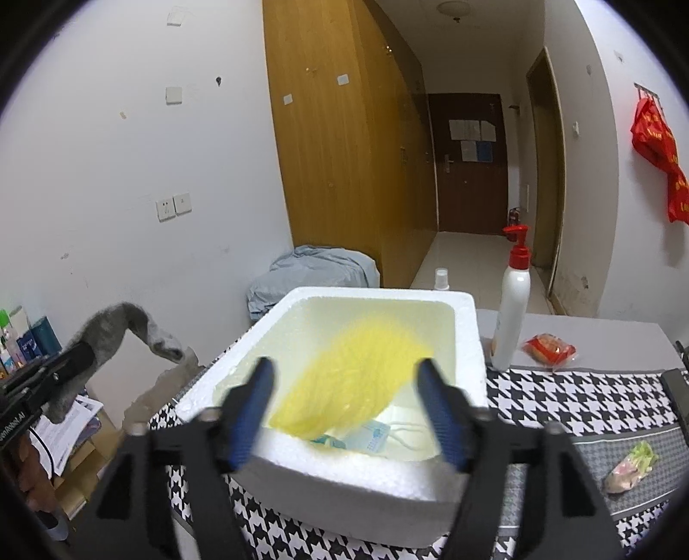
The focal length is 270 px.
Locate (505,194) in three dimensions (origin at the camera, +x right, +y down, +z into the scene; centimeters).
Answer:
(220.7, -136.0, 296.8)

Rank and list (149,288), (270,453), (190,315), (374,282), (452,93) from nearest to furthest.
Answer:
(270,453)
(149,288)
(190,315)
(374,282)
(452,93)

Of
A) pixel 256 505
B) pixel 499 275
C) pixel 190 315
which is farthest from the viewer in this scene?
pixel 499 275

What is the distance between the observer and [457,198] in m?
3.313

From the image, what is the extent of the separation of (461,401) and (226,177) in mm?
1361

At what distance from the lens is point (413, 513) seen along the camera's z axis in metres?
0.085

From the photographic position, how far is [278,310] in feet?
0.761

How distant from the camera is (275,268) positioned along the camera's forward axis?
1494 millimetres

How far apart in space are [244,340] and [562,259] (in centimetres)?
214.1

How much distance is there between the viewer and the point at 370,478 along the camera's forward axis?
8.7 centimetres

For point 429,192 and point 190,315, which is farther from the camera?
point 429,192

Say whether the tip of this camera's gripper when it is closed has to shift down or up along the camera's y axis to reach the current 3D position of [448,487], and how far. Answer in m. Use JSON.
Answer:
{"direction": "down", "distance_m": 0.040}

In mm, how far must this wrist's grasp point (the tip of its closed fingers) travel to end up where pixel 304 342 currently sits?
127

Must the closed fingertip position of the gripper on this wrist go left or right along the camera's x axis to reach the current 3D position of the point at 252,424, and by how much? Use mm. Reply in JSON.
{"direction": "left", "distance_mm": 33}

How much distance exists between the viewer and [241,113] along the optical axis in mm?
1096

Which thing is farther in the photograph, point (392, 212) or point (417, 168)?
point (417, 168)

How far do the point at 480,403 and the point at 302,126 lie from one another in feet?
5.130

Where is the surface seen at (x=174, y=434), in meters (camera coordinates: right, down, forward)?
(-0.054, 0.045, 0.062)

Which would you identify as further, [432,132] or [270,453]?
[432,132]

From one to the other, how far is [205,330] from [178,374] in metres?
0.259

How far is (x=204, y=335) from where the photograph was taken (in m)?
1.122

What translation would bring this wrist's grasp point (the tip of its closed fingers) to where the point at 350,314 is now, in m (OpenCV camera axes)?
(0.004, -0.017, 0.115)

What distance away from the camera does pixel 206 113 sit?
909 mm

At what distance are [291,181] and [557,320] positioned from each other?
150.0cm

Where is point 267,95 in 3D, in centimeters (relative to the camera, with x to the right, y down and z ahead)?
(-47.1, -119.3, 121.5)

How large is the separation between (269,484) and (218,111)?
1447 mm

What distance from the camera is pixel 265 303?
1.262m
